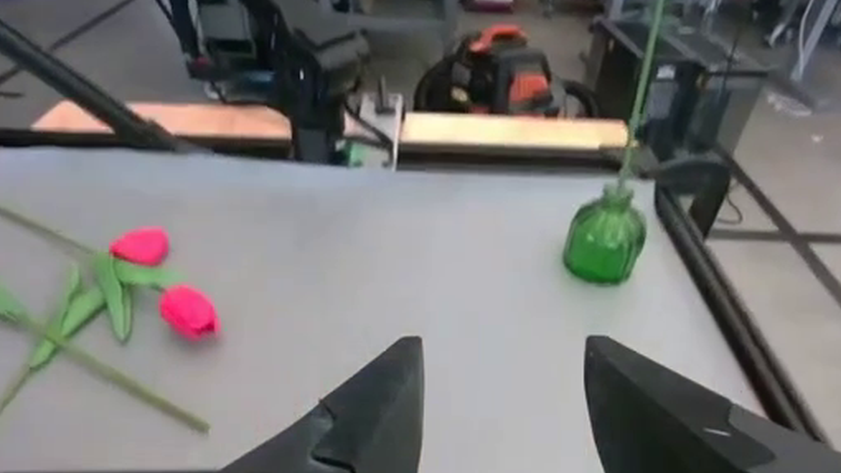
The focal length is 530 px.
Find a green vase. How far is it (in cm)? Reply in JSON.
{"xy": [607, 229], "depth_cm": 45.3}
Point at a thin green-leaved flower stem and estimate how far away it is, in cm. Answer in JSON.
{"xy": [112, 374], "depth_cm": 36.6}
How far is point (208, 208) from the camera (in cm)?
50.6
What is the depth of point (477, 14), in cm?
349.5
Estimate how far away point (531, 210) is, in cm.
54.5
